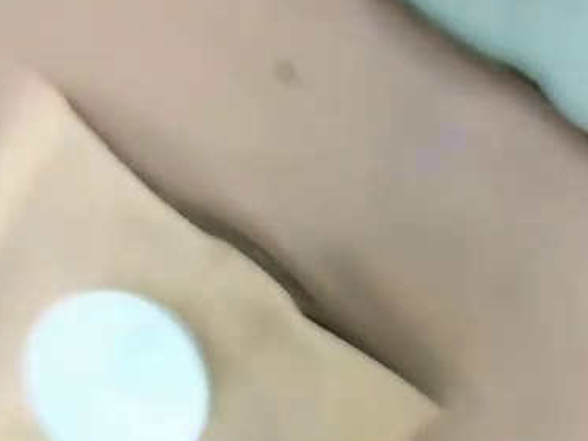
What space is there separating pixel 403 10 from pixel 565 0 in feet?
0.340

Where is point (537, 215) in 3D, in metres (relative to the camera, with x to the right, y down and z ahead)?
(0.150, -0.005, 0.331)

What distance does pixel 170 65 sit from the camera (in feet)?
1.157

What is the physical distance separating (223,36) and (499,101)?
0.175 m

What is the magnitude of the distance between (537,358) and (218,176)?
0.769 feet

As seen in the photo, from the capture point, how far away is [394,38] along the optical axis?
1.097 feet

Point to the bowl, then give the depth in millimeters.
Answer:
(116, 385), 314 millimeters

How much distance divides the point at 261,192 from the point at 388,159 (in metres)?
0.080

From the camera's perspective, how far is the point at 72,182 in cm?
34.7

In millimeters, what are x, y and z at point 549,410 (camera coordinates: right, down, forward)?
(171, 124, 339)

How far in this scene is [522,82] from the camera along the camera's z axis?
0.326 metres

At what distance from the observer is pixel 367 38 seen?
1.103 feet

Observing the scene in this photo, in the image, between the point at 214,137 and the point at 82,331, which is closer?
the point at 82,331

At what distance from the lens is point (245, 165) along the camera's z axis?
0.351 meters

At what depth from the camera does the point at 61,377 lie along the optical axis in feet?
1.047

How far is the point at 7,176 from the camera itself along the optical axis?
1.221ft

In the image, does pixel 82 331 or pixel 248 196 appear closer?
pixel 82 331
